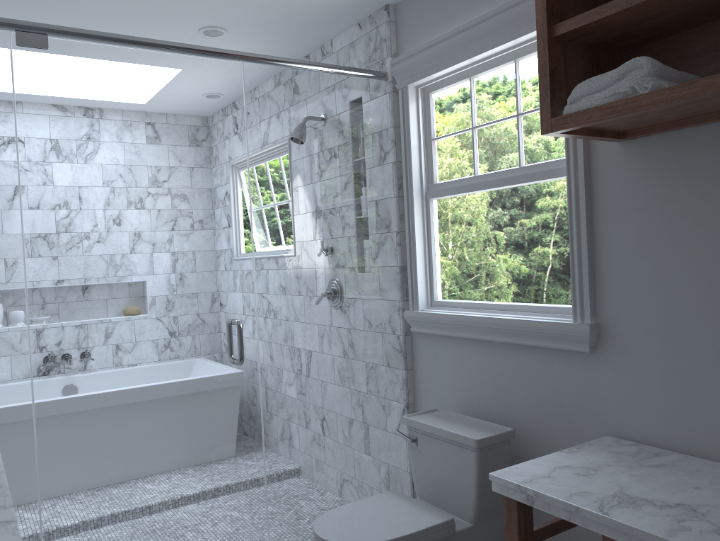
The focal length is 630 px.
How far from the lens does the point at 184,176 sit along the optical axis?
23.2 ft

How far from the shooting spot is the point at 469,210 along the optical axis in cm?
1476

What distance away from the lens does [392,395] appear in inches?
214

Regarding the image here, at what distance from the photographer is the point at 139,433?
508cm

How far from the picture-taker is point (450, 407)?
2.74m

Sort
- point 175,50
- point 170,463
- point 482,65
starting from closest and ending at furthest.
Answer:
point 175,50 < point 482,65 < point 170,463

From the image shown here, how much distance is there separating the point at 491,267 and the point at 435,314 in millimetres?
11954

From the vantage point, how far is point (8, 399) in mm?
5391

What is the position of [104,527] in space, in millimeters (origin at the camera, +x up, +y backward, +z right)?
(-1806, -4407, -1796)

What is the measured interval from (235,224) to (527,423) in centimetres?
499

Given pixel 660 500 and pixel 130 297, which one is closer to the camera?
pixel 660 500

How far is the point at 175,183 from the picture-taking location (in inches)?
275

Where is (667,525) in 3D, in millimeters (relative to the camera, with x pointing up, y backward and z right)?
(-562, -1383, 678)

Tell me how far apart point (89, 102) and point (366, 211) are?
3.29 meters

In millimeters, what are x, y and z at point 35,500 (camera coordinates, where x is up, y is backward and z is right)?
(-1710, -4673, -2416)

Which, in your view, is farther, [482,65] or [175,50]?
[482,65]

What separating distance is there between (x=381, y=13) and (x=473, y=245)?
471 inches

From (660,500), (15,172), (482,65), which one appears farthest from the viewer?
(15,172)

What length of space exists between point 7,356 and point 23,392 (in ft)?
1.22

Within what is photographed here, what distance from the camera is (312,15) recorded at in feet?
9.79

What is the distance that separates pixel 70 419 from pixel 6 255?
1.96 meters

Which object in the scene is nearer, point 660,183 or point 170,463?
point 660,183

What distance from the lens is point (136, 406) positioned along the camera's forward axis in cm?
513
